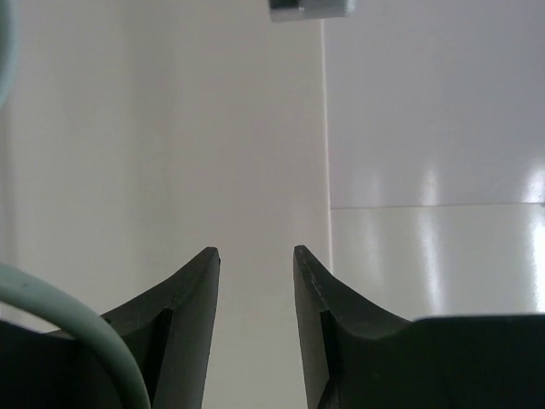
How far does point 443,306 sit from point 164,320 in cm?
64.3

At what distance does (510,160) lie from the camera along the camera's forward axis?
616mm

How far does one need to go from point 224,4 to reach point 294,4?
565 millimetres

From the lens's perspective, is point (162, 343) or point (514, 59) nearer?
point (162, 343)

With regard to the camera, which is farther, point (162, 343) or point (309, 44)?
point (309, 44)

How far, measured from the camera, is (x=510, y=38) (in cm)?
61.5

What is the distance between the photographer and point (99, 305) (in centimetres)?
59.3

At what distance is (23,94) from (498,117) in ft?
2.628

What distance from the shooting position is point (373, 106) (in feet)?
2.010

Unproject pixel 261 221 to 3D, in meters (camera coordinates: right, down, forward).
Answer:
(-0.019, 0.028, 0.594)

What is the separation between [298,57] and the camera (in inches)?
23.37

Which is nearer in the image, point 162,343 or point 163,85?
point 162,343

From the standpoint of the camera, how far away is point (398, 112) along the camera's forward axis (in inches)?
24.16

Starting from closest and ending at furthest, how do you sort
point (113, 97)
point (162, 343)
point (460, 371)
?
point (460, 371) < point (162, 343) < point (113, 97)

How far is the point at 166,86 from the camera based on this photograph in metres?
0.589

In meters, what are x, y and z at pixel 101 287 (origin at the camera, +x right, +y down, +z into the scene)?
(-0.286, 0.139, 0.592)

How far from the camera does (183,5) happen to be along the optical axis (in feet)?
1.933

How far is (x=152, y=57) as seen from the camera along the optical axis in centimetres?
58.8

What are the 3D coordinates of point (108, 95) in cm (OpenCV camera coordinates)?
(-27.1, -17.9, 58.8)

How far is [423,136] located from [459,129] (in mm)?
62

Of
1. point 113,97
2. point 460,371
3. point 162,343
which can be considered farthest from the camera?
point 113,97

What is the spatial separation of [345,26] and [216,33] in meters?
0.218

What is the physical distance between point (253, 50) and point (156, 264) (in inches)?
15.27
